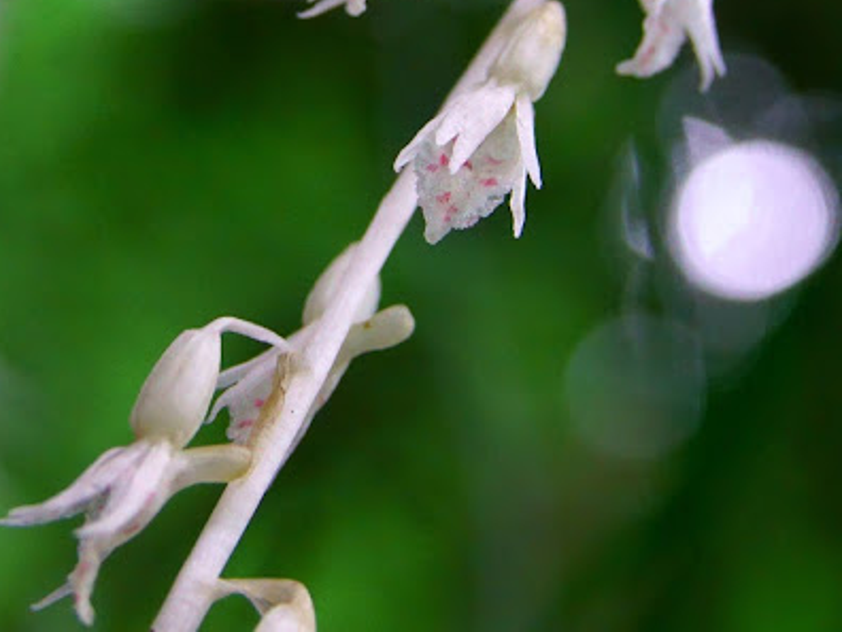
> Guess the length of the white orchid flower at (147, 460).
0.6 inches
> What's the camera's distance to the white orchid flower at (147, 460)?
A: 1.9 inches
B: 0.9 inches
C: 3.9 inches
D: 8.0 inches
C
